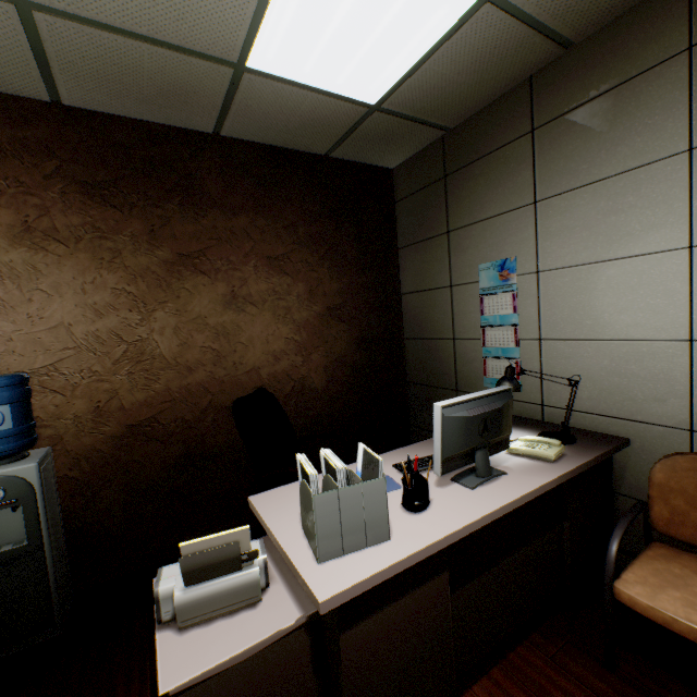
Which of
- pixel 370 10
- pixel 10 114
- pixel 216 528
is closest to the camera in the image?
pixel 370 10

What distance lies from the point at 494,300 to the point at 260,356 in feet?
6.60

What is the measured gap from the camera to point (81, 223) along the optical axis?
238 cm

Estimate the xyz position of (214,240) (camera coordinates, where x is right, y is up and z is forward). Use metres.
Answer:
(-1.09, 0.88, 2.82)

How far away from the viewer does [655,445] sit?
2.03m

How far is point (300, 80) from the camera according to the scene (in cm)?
227

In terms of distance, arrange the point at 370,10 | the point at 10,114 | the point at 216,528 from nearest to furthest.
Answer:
the point at 370,10 → the point at 10,114 → the point at 216,528

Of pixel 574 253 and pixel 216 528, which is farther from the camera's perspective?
pixel 216 528

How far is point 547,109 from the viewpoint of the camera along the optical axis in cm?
233

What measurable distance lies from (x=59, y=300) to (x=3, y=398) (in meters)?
0.72

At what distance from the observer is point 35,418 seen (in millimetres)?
2283

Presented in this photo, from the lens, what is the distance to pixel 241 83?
225 cm

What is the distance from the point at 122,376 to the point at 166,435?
542 millimetres

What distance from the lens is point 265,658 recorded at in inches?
44.8

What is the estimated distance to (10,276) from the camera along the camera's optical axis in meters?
2.21

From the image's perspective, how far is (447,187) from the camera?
312 cm

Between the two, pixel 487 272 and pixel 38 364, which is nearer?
pixel 38 364

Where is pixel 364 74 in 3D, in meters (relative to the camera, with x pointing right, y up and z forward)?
(0.10, 1.78, 2.26)

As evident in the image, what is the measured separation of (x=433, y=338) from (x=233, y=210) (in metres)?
2.16

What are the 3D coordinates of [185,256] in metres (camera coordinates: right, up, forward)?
(-1.27, 0.72, 2.72)

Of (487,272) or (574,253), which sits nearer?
(574,253)

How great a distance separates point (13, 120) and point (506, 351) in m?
3.72

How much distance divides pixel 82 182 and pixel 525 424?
3511 millimetres
